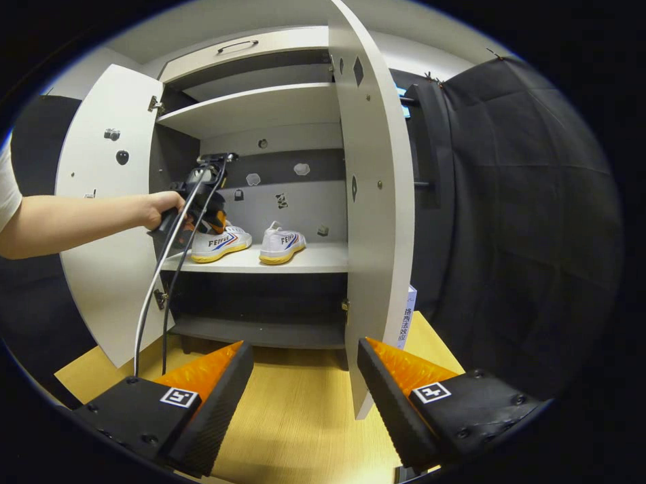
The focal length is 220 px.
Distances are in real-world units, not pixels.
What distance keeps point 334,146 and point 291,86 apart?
289mm

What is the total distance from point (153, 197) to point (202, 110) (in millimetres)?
325

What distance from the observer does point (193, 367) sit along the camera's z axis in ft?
0.280

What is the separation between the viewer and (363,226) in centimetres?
24.5

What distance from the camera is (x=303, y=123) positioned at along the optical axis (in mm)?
585

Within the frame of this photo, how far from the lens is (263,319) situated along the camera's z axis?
0.530 metres

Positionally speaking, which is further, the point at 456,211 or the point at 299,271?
the point at 456,211

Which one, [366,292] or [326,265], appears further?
[326,265]

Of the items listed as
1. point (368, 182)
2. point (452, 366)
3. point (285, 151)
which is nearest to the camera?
point (368, 182)

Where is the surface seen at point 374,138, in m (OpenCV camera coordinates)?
(0.045, -0.097, 0.158)

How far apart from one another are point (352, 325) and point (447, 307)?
869 mm

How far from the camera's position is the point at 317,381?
42.4cm

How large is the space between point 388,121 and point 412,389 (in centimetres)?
17.4

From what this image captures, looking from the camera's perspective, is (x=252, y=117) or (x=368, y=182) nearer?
(x=368, y=182)

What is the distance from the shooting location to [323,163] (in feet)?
2.072

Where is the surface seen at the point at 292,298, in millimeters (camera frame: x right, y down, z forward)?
(-95, 203, 660)

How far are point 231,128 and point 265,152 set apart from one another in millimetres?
150

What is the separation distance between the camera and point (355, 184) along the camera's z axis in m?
0.280

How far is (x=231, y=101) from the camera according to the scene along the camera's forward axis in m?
0.373

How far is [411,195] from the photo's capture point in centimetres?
12.8

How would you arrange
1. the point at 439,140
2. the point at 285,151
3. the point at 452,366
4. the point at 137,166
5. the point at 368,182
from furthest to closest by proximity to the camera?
the point at 439,140 > the point at 285,151 > the point at 452,366 > the point at 137,166 > the point at 368,182

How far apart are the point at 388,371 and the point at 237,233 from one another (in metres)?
0.500

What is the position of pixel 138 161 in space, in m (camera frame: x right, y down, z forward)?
(-0.416, -0.220, 0.328)
